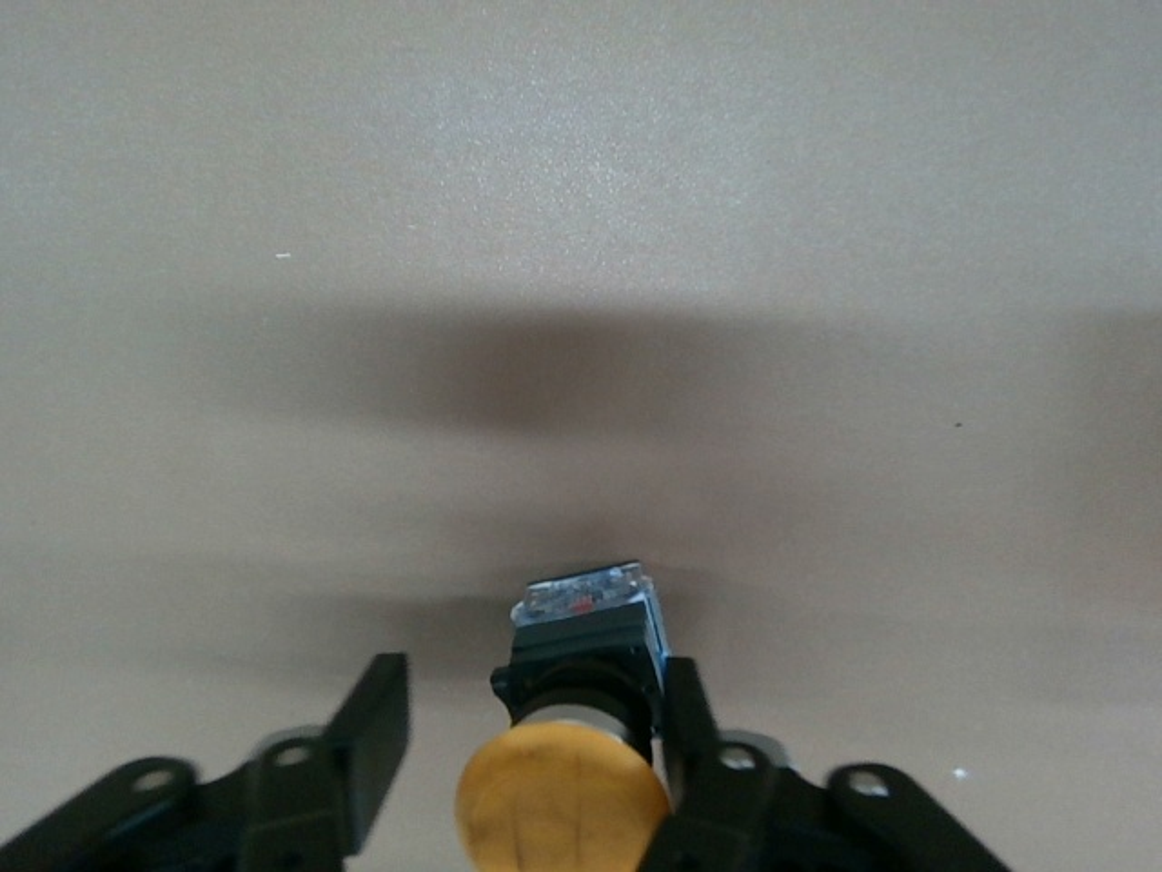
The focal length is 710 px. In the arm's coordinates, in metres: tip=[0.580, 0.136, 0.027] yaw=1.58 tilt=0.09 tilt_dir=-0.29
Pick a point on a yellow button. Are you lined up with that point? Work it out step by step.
Yellow button: at (554, 798)
Going straight down, the gripper lands at: (539, 694)
Offset right in the picture ≈ 0.006 m
Offset up in the picture ≈ 0.007 m (measured in the arm's xy plane; from this camera angle, the point appears below the landing spot)
Picture right, in the arm's axes = (cos(yaw), sin(yaw)) = (cos(1.58), sin(1.58)) = (-0.009, 1.000)
Picture up, in the arm's axes = (-sin(yaw), cos(yaw)) = (-1.000, -0.009)
Move = offset right · picture right + offset up · picture up = 0.006 · (-0.009, 1.000) + 0.007 · (-1.000, -0.009) = (-0.007, 0.006) m
Goal = tip + move = (0.580, 0.136) + (-0.007, 0.006) = (0.573, 0.142) m
Length of the move = √((-0.007)² + 0.006²) = 0.009 m
Lined up (within 0.02 m)? 0.009 < 0.02, so yes
